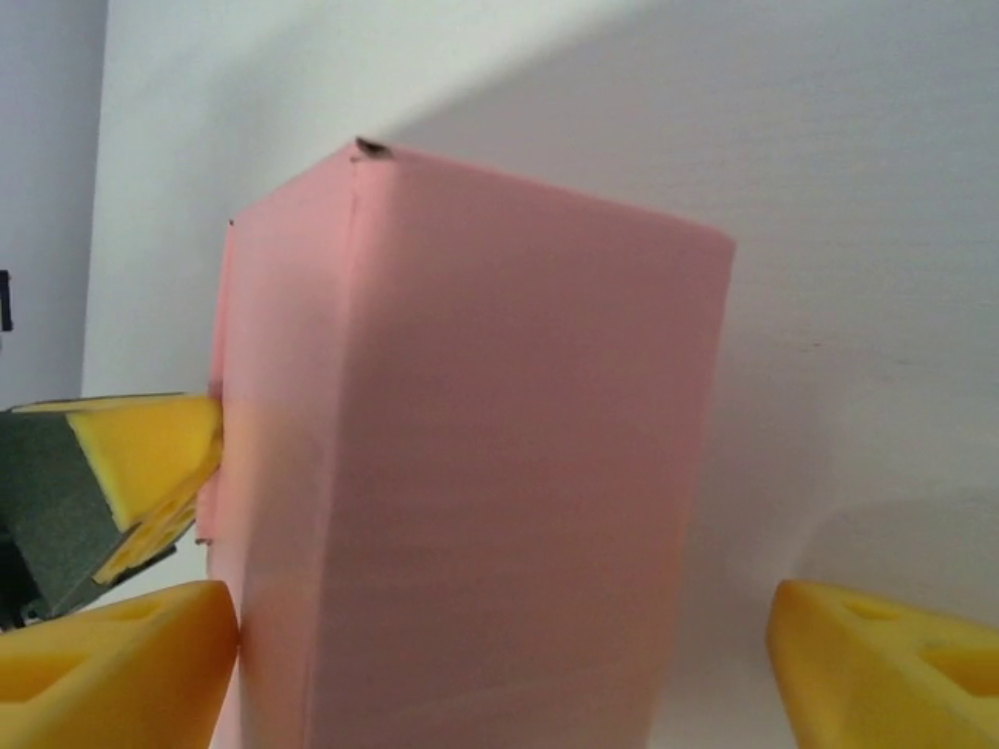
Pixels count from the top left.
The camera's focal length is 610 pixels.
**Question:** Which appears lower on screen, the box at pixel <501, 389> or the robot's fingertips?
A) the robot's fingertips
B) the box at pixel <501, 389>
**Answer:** A

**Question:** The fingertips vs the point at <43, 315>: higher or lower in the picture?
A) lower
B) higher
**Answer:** A

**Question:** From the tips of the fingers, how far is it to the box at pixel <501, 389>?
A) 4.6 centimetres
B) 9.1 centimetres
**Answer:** A

